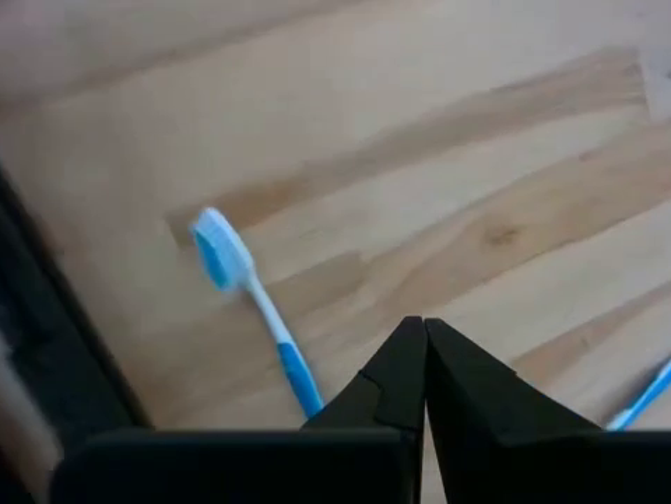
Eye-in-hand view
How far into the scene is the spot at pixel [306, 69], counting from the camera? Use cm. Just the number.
18.9
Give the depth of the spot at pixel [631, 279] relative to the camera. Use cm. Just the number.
22.7
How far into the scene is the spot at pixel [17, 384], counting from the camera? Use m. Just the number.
0.192
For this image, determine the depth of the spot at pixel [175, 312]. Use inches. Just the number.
7.8
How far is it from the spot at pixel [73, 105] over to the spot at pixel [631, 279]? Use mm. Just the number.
270
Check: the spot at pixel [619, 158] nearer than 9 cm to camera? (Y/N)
N
